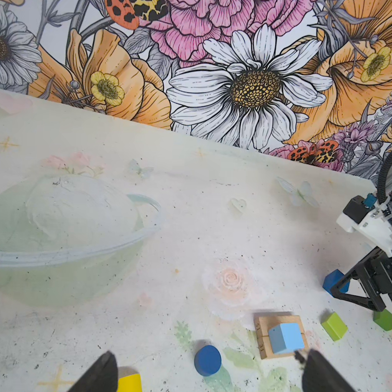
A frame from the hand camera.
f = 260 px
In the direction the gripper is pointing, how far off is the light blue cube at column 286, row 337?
170 mm.
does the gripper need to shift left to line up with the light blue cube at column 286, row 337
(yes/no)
No.
